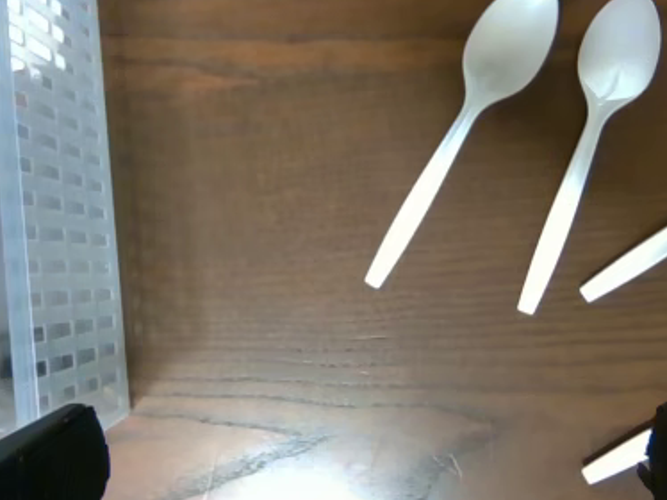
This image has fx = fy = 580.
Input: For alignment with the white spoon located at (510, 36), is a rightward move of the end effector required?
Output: yes
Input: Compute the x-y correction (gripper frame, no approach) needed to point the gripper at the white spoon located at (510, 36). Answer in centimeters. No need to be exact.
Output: right: 7 centimeters and up: 4 centimeters
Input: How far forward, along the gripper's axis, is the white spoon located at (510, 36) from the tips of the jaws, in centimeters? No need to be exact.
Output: 22 centimeters
